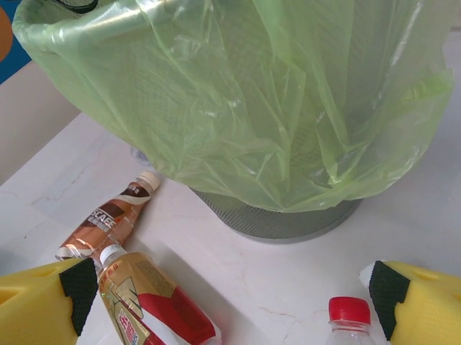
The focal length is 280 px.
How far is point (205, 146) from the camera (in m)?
0.16
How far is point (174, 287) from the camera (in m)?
0.29
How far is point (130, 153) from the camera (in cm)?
52.0
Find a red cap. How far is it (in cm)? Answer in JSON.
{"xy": [343, 308], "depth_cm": 23.1}
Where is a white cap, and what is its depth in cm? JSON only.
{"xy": [146, 176], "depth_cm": 42.5}
